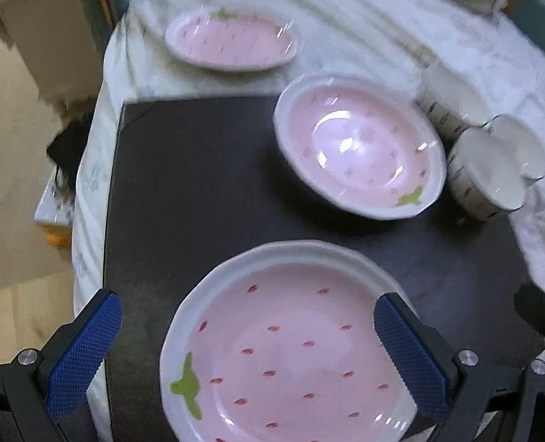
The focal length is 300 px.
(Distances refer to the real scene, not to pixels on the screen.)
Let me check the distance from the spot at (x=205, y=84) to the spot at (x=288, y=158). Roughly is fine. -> 16 centimeters
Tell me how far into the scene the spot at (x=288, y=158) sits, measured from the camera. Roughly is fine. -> 27 centimeters
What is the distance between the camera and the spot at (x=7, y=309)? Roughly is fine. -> 45 centimeters
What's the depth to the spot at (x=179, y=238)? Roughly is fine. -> 25 centimeters
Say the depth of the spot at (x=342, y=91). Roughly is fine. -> 33 centimeters
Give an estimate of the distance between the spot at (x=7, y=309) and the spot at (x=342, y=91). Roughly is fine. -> 78 centimeters
